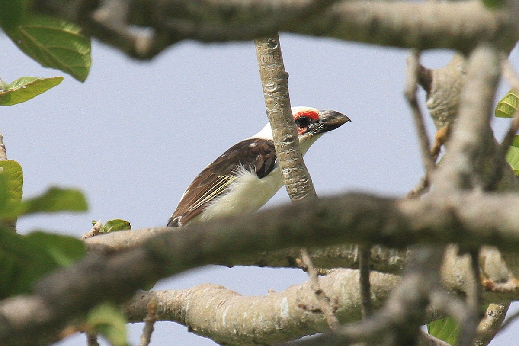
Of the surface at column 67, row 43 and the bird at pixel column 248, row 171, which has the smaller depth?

surface at column 67, row 43

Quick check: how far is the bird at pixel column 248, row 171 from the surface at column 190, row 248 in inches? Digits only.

16.3

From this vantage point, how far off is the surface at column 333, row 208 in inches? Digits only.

14.0

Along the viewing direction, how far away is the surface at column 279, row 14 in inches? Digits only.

14.1

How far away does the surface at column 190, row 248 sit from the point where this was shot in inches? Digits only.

14.0

